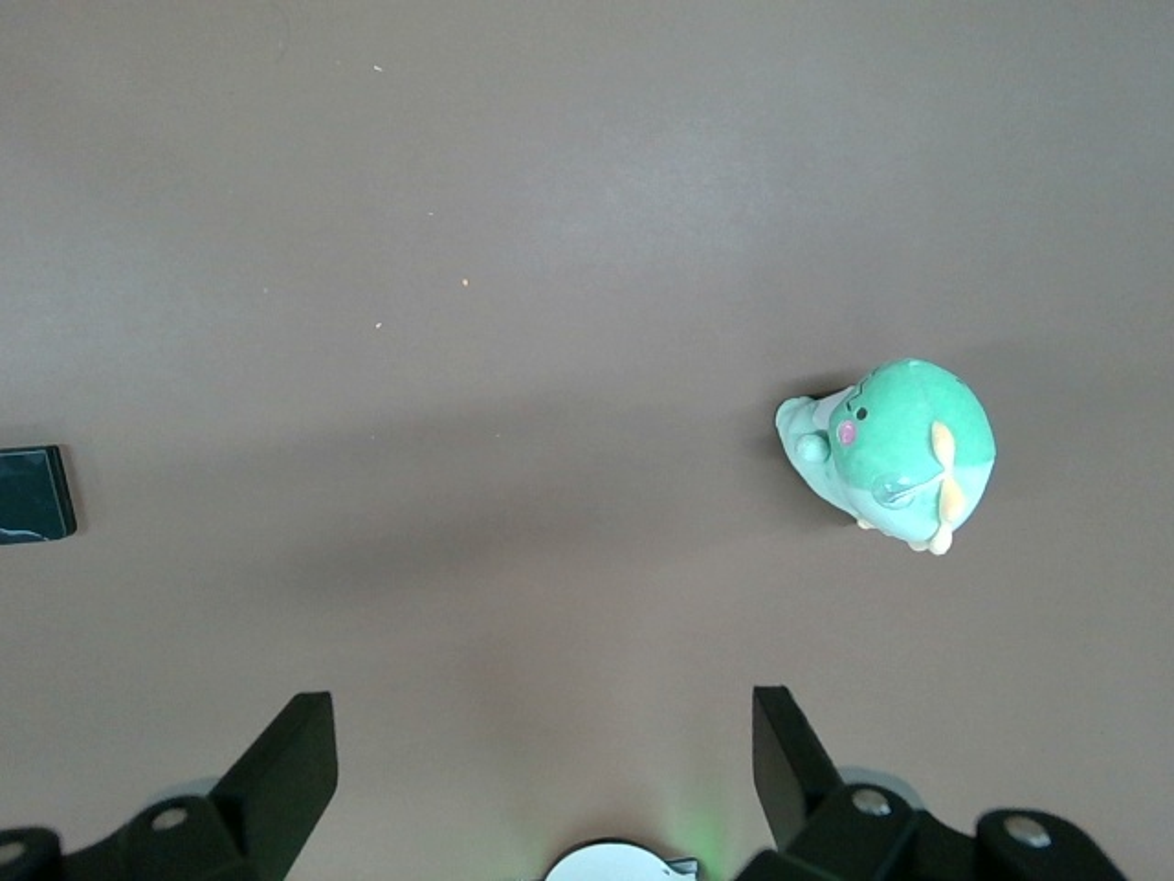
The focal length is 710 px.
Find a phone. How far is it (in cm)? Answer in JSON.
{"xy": [35, 496], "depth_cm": 61.6}
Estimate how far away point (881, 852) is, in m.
0.093
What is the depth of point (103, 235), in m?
0.587
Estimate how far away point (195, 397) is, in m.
0.617
